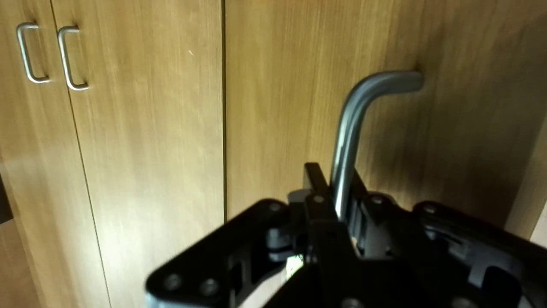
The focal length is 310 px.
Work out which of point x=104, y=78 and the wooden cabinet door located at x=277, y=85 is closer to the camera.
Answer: wooden cabinet door located at x=277, y=85
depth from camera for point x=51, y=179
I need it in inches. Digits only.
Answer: 27.7
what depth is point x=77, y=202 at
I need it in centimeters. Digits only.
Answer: 68.9
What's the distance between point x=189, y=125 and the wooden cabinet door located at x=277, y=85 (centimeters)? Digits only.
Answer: 17.3
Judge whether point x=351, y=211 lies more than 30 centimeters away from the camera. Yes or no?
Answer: no
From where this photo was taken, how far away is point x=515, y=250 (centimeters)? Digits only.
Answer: 9.8
